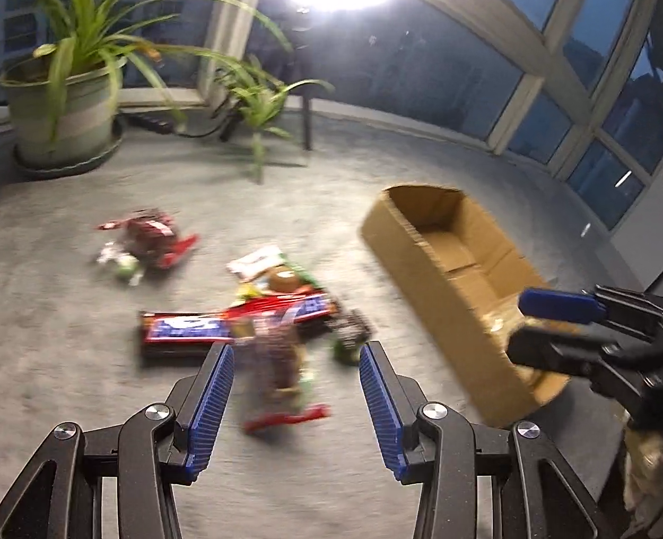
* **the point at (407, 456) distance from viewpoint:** 67 millimetres.
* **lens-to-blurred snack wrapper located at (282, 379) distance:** 186 millimetres.
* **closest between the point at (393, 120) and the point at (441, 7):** The point at (441, 7).
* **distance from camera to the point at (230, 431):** 182 millimetres.
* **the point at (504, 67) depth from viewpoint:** 716 millimetres.
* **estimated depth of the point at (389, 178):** 498 millimetres.
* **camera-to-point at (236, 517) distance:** 146 millimetres.
